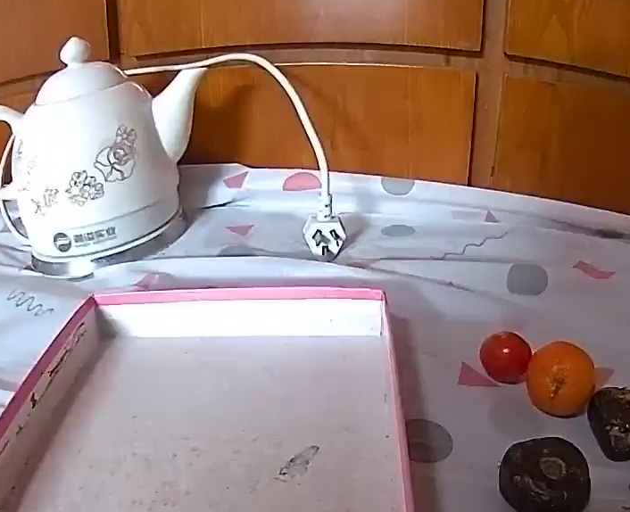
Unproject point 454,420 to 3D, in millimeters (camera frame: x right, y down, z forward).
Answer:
(72, 83, 265)

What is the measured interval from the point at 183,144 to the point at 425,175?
0.777 feet

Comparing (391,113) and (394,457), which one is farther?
(391,113)

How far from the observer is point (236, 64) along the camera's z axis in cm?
54.0

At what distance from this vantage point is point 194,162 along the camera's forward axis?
1.937ft

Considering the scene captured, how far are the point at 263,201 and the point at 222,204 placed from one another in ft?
0.15

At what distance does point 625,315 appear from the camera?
1.175ft

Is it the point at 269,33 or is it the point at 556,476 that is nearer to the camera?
the point at 556,476

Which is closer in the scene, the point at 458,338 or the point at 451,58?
the point at 458,338

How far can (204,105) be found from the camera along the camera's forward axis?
0.56m

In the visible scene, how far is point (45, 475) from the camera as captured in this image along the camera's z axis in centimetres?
23.0

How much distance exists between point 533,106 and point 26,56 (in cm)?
57.1

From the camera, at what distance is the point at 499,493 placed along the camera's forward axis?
21.9 cm

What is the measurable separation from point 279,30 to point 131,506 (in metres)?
0.45

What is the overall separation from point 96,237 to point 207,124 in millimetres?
191

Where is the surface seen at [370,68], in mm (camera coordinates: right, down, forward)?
(51, -186, 516)

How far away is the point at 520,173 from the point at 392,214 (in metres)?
0.14

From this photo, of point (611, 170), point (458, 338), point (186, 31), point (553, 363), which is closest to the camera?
point (553, 363)

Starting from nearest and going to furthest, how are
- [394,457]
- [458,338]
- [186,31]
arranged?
[394,457]
[458,338]
[186,31]

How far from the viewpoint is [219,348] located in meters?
0.32

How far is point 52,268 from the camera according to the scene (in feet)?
1.49

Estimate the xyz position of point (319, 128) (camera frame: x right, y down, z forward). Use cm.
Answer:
(0.4, -13.2, 55.1)

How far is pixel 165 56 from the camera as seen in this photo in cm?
55.4
